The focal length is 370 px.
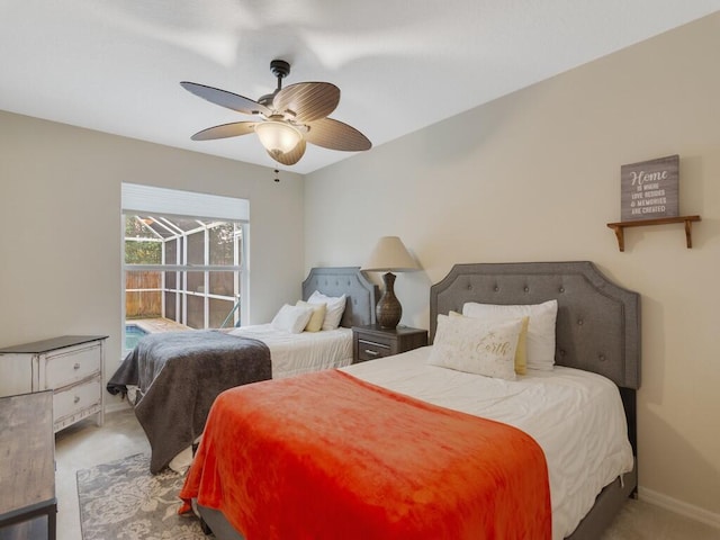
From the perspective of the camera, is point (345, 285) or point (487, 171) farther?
point (345, 285)

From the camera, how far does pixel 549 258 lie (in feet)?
7.98

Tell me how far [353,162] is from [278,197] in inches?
43.5

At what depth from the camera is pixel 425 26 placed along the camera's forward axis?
1.91 meters

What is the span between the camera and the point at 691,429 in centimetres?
189

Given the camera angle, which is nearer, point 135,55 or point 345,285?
point 135,55

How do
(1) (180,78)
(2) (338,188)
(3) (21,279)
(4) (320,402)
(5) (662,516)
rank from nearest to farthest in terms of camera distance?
1. (4) (320,402)
2. (5) (662,516)
3. (1) (180,78)
4. (3) (21,279)
5. (2) (338,188)

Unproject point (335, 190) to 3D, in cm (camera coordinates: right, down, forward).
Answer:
(-28, -92, 426)

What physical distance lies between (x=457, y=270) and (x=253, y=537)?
7.10ft

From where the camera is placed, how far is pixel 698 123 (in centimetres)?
188

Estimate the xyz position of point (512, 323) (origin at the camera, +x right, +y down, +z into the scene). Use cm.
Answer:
(86, 30, 208)

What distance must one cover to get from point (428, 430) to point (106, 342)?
129 inches

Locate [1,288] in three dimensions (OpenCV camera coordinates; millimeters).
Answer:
(-2816, 146, 2891)

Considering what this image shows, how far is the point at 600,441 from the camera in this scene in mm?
1637

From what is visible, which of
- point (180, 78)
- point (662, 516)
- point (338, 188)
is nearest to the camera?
point (662, 516)

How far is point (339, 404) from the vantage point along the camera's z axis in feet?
5.14

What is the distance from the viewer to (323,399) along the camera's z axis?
5.32ft

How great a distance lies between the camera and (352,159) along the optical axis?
159 inches

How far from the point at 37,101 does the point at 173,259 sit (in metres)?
1.70

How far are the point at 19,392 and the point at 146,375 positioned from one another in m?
0.82

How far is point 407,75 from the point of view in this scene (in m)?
2.38

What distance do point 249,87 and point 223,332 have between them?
2.18 metres

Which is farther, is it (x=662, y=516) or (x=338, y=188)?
(x=338, y=188)
